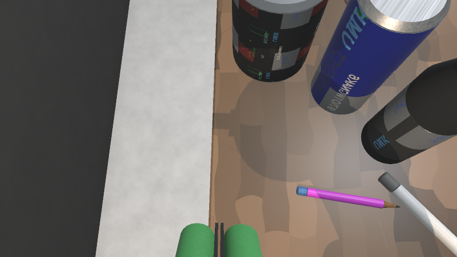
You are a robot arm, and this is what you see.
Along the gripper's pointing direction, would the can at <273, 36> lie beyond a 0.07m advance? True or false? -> True.
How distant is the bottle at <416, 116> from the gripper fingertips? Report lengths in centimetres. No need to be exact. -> 17cm.
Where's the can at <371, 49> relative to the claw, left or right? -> For the can at <371, 49>, it's right.
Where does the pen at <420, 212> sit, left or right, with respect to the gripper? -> Right, that's it.
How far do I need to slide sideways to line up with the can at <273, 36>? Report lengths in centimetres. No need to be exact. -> My estimate is 4cm to the right.
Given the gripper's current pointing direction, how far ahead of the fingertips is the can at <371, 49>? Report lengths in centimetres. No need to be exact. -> The can at <371, 49> is 11cm ahead.
